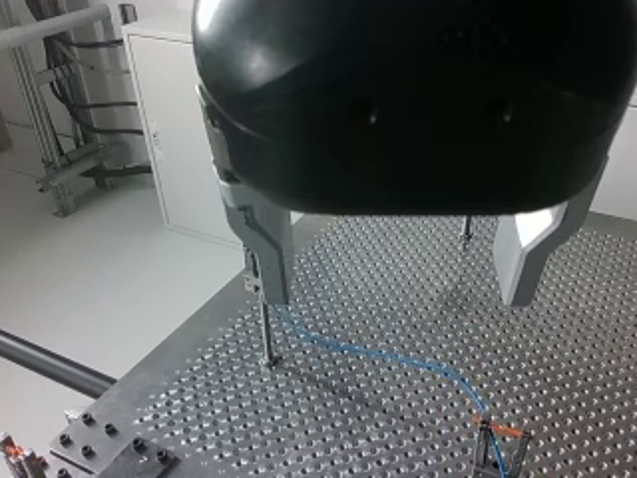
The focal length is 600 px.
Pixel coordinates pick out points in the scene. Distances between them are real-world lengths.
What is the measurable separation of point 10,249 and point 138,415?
1.790 m

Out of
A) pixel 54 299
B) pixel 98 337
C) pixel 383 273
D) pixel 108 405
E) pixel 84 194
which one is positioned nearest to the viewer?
pixel 108 405

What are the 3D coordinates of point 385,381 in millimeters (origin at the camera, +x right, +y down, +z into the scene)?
(74, 158, 663)

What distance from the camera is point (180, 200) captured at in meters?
2.146

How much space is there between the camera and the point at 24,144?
2843mm

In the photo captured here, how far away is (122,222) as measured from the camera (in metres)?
2.321

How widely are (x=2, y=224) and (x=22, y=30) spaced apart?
77.5cm

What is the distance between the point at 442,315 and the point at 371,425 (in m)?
0.199

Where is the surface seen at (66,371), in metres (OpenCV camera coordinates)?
(-0.298, 0.157, 0.734)

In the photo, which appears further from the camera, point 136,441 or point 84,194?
point 84,194

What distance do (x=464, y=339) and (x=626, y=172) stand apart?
85.1cm

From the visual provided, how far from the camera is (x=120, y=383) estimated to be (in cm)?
67.5

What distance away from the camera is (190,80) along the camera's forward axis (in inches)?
72.60

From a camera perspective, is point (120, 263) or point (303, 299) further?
point (120, 263)

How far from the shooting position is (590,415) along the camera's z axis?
2.010 ft

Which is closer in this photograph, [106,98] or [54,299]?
[54,299]

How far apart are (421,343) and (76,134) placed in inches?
80.88

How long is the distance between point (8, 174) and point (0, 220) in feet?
1.303

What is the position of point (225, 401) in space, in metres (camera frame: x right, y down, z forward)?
(-0.098, 0.173, 0.647)

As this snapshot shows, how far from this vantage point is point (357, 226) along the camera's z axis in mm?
943

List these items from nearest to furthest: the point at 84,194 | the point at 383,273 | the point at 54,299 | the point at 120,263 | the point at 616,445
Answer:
the point at 616,445, the point at 383,273, the point at 54,299, the point at 120,263, the point at 84,194

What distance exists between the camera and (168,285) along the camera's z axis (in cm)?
197.7

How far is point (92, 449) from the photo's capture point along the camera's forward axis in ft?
1.972
